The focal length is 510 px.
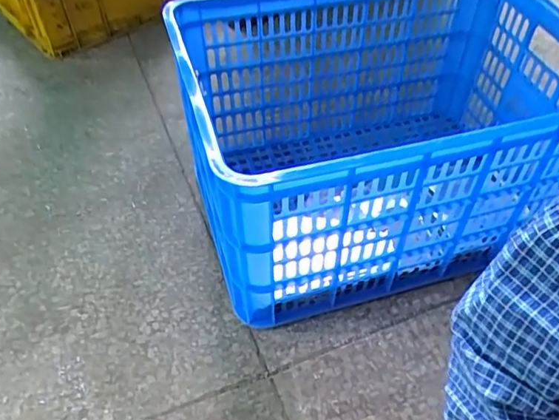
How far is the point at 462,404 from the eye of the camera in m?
0.352

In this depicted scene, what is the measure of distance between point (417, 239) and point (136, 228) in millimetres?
397

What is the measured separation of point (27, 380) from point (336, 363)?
0.356 metres

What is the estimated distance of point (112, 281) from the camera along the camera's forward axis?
0.679 meters

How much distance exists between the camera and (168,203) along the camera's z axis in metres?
0.773

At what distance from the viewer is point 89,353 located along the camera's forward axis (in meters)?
0.608

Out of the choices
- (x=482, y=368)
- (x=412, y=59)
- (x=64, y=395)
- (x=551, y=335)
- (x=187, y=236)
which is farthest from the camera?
(x=412, y=59)

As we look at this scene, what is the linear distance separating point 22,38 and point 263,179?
2.879ft

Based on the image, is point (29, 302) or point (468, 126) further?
point (468, 126)

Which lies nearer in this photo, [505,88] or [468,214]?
[468,214]

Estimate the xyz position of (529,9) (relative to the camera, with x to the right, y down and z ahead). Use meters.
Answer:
(0.339, -0.272, 0.689)

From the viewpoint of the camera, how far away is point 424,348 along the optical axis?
606 mm

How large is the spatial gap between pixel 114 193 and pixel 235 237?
1.176 feet

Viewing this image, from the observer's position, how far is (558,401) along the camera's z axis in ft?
1.007

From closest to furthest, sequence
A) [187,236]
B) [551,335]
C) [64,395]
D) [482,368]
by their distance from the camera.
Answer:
[551,335] → [482,368] → [64,395] → [187,236]

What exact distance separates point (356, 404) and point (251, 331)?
0.153 meters

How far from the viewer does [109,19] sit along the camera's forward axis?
43.65 inches

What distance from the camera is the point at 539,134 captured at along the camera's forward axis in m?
0.511

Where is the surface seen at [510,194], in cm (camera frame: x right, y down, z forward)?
(26.7, -1.8, 57.7)

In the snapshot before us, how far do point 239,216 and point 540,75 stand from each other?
47.6 cm

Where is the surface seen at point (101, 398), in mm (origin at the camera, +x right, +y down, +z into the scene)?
(-200, 212, 573)

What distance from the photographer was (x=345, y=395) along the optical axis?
57.1cm

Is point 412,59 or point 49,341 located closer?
point 49,341
